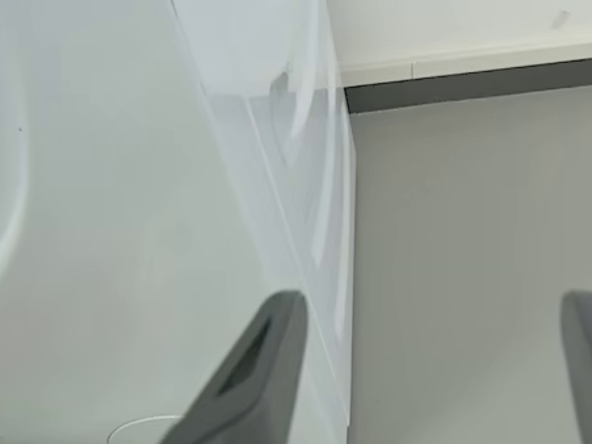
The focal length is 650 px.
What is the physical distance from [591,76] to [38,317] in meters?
0.807

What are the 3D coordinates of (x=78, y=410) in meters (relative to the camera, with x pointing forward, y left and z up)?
(0.480, 0.152, -0.133)

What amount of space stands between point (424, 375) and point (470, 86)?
503 millimetres

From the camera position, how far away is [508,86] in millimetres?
938

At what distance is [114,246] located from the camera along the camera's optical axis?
0.367 m

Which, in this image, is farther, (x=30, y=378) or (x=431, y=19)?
(x=431, y=19)

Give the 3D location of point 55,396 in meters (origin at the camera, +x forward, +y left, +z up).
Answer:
(0.469, 0.162, -0.120)

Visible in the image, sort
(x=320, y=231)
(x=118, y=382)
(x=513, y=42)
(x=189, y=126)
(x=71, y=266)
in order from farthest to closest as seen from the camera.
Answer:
(x=513, y=42) → (x=320, y=231) → (x=118, y=382) → (x=71, y=266) → (x=189, y=126)

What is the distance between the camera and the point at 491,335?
25.03 inches

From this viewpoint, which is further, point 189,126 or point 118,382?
point 118,382

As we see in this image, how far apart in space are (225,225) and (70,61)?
10.4 cm

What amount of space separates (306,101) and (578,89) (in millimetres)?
539

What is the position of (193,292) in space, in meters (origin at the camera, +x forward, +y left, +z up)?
(0.389, 0.058, -0.041)

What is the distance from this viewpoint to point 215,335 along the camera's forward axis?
0.416 meters

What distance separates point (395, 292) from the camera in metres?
0.711

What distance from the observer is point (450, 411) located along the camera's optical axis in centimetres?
58.2

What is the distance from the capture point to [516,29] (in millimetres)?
879

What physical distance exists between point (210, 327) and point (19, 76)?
0.177 metres

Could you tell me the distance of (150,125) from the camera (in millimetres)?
314

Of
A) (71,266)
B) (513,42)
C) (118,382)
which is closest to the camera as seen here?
(71,266)

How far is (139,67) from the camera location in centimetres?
29.5

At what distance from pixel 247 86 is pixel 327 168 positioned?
270 mm

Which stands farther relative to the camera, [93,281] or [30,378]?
[30,378]
